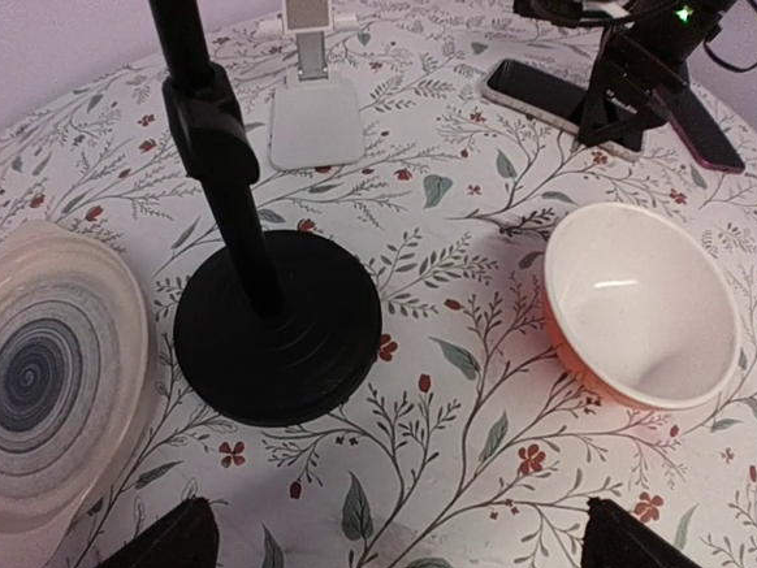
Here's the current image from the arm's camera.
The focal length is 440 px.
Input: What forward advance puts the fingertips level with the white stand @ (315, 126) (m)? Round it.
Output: 0.27 metres
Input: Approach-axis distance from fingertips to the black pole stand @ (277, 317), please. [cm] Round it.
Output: 13 centimetres
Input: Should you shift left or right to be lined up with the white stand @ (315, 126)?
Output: Left
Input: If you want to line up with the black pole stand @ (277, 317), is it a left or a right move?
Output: Left
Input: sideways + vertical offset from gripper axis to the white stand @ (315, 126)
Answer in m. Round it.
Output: 0.06 metres to the left; 0.08 metres up
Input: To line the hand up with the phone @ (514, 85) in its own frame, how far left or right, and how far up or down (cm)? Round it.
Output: 10 centimetres to the right; 11 centimetres up
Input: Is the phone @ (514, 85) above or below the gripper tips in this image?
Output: Above
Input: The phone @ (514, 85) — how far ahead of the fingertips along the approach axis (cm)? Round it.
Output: 34 centimetres
